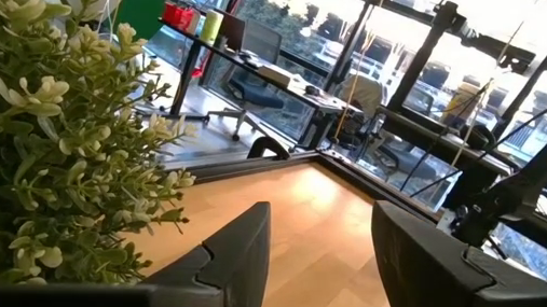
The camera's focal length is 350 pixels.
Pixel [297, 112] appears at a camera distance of 142 in.
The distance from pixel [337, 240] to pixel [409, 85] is 35 in.
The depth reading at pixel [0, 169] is 5 in.
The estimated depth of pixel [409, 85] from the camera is 48 in.
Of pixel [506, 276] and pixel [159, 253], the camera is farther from pixel [159, 253].
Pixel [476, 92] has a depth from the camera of 57 in.
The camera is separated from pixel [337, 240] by 21 in.
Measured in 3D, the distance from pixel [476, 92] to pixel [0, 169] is 65 in.
